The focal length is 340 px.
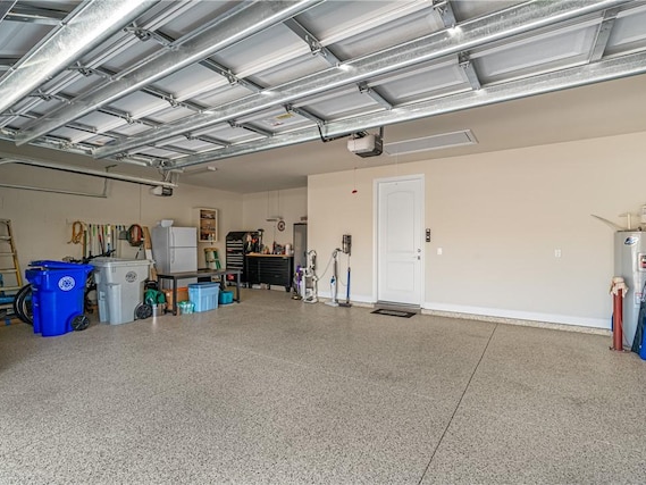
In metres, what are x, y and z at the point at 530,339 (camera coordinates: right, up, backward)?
(2.76, -1.28, -4.47)

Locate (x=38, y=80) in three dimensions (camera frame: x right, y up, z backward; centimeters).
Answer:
(-181, 103, -215)

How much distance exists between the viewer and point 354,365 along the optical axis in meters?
3.55

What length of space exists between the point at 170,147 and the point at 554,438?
188 inches

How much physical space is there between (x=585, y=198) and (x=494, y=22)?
4126 millimetres

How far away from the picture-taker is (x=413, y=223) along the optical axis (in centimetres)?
623

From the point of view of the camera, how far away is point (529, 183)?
5.13m

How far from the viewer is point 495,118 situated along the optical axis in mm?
3830

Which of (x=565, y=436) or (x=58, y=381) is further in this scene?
(x=58, y=381)

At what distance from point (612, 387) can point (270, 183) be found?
275 inches

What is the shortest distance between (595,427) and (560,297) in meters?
3.04

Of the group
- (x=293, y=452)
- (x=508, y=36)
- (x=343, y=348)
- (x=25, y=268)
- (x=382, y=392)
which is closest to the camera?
(x=508, y=36)

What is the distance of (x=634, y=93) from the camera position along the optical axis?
3.21 m

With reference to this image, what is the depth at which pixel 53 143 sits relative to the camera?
405 cm

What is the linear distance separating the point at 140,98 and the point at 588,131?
205 inches

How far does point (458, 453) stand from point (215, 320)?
4.29 m

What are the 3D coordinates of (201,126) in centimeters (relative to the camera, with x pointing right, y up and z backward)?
(-116, 111, -324)

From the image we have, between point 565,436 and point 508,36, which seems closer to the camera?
point 508,36

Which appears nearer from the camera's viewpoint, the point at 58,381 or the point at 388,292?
the point at 58,381

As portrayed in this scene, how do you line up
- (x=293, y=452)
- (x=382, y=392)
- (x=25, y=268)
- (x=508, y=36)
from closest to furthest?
(x=508, y=36)
(x=293, y=452)
(x=382, y=392)
(x=25, y=268)

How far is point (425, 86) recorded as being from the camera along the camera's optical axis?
8.77ft

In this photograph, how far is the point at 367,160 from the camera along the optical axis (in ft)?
19.6

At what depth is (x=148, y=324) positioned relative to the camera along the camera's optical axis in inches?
207
